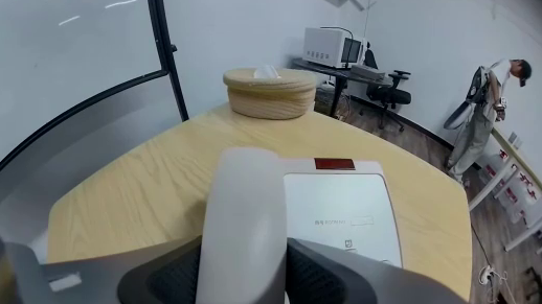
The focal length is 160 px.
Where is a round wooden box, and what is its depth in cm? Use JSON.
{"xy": [270, 94], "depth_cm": 29.8}
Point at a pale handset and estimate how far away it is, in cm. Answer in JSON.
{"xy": [244, 249], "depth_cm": 7.7}
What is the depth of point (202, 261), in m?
0.078
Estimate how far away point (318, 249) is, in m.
0.074
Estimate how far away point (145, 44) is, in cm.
31.8
